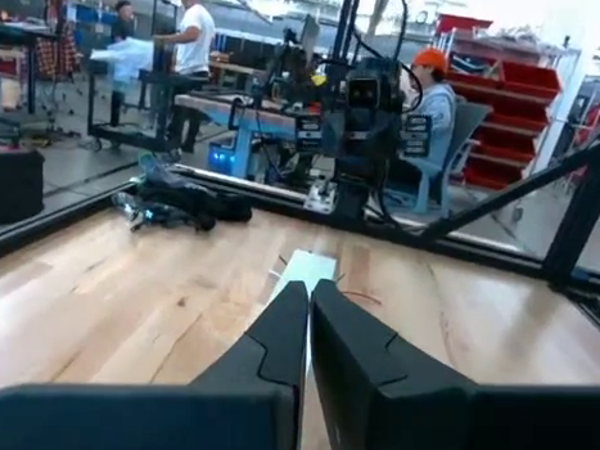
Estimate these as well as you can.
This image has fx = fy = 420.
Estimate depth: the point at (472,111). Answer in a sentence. The point at (472,111) sits 172.0 centimeters from the camera.
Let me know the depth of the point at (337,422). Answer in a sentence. The point at (337,422) lies at roughly 8.1 centimeters from the camera.
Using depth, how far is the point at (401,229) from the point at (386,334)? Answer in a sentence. Going straight from the point at (401,229) to the point at (386,334) covers 65.7 centimeters.
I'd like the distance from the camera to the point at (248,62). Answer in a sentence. The depth of the point at (248,62) is 281.3 centimeters.
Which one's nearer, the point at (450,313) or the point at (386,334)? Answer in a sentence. Of the point at (450,313) and the point at (386,334), the one in front from the camera's view is the point at (386,334).
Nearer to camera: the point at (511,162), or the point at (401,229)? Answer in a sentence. In the comparison between the point at (511,162) and the point at (401,229), the closer to the camera is the point at (401,229).
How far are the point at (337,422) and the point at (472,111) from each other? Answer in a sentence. In the real scene, the point at (337,422) and the point at (472,111) are separated by 184.3 centimeters, point to point.
